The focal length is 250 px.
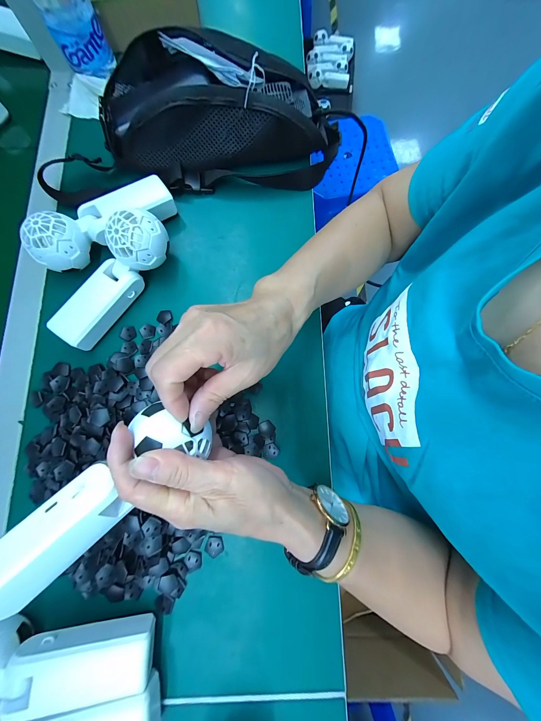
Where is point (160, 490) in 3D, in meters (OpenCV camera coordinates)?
(-0.071, 0.084, 0.161)

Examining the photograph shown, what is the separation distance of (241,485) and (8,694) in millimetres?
274

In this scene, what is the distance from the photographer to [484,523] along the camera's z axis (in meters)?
0.138

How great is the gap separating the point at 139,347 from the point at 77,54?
1.360 feet

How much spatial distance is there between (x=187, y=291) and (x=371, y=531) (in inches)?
12.43

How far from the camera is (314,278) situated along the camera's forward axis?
0.211 m

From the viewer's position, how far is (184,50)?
27.5 centimetres

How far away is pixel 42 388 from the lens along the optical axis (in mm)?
288

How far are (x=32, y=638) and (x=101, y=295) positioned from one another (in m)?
0.326

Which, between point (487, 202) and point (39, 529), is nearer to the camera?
point (39, 529)

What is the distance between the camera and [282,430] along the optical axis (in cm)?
28.4

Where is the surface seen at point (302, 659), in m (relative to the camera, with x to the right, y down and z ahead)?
(0.032, 0.309, 0.255)

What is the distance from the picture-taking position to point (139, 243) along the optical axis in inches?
10.26

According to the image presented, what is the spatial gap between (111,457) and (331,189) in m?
0.820

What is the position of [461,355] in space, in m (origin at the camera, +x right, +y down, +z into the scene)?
(0.135, -0.003, 0.176)

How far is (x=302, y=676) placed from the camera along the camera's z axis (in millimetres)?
246

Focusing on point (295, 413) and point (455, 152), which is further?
point (295, 413)

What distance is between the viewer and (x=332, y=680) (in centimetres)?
24.7

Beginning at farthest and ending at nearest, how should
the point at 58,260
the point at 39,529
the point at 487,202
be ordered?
1. the point at 58,260
2. the point at 487,202
3. the point at 39,529

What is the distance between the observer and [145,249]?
266 mm

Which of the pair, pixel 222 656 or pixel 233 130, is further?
pixel 233 130

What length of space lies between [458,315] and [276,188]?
0.294 m

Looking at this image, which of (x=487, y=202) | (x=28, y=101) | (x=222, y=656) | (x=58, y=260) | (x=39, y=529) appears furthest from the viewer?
(x=28, y=101)
